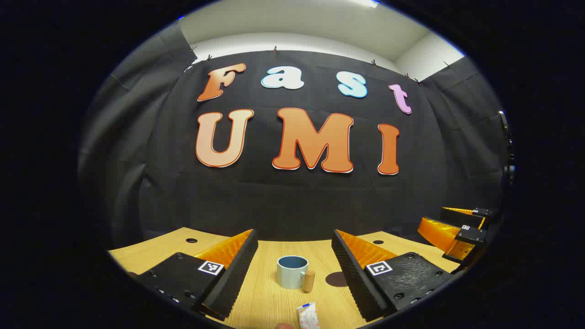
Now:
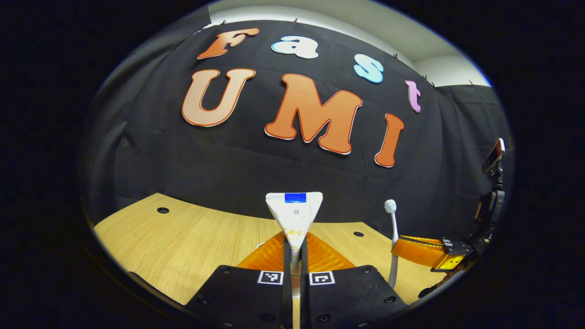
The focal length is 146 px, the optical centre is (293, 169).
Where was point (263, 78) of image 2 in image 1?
[261, 116]
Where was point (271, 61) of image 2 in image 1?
[264, 97]
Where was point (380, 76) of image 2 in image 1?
[363, 89]
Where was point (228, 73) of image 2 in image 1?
[230, 115]
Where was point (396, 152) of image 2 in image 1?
[398, 158]
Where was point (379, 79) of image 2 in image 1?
[364, 93]
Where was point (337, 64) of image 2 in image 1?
[322, 88]
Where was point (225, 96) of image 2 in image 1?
[232, 138]
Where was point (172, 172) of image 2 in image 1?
[196, 208]
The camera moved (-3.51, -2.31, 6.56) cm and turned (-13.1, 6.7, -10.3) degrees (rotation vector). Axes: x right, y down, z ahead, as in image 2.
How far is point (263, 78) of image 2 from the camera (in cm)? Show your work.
Same point in image 1: (261, 116)
Lens distortion: too large to triangulate
Depth: about 49.9 cm
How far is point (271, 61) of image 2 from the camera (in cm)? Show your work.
Same point in image 1: (264, 97)
Lens distortion: too large to triangulate
Depth: about 48.1 cm
